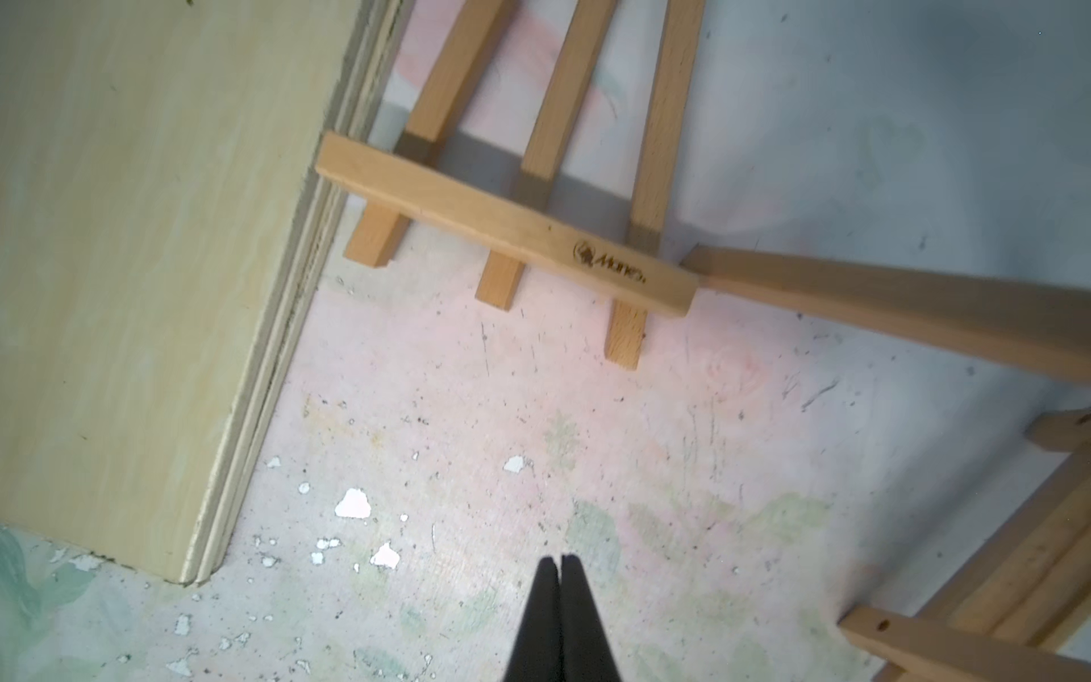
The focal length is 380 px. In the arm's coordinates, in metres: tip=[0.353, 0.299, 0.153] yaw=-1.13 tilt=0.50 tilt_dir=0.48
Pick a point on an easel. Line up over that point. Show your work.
Easel: pixel (508, 221)
Where the gripper would land: (554, 448)
Error right in the image ≈ -0.024 m
Error up in the image ≈ 0.113 m
Image right, in the arm's axes = (cos(yaw), sin(yaw)) = (cos(-1.13), sin(-1.13)) = (0.427, -0.904)
Image up, in the arm's axes = (-sin(yaw), cos(yaw)) = (0.904, 0.427)
Move = error right · image right + error up · image up = -0.024 · (0.427, -0.904) + 0.113 · (0.904, 0.427) = (0.092, 0.070) m
Goal = tip + move = (0.353, 0.299) + (0.092, 0.070) = (0.445, 0.369) m
Distance to move = √(0.092² + 0.070²) = 0.116 m
Already lined up (within 0.02 m)? 0.116 ≥ 0.02, so no
